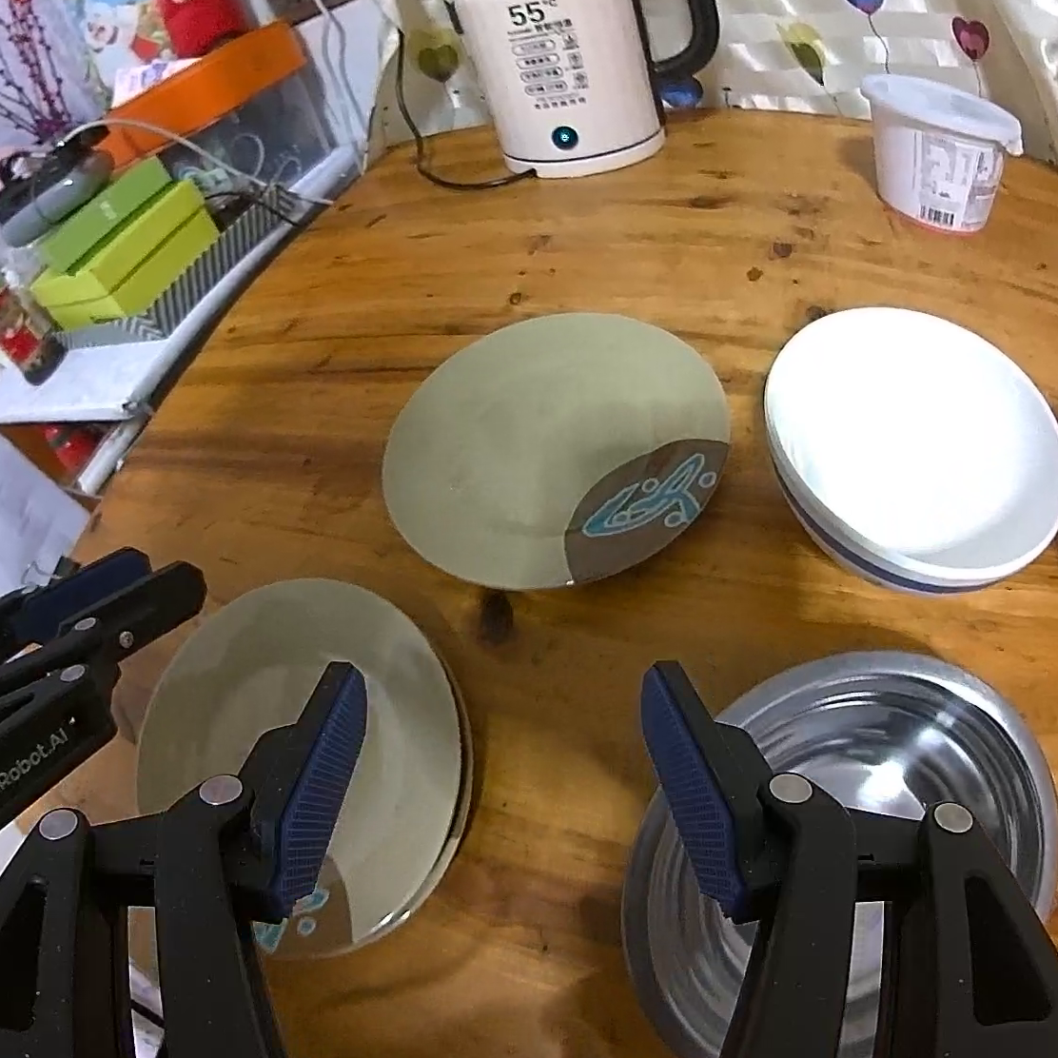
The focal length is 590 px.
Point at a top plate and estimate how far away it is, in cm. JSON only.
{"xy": [560, 448], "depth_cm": 24.8}
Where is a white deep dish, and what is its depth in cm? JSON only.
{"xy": [930, 465], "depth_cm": 17.2}
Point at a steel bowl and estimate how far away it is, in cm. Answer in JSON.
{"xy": [893, 732], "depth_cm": 13.7}
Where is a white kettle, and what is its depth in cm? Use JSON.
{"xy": [582, 118], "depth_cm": 36.7}
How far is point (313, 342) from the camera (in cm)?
37.1
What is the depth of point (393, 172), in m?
0.529
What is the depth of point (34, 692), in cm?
9.9
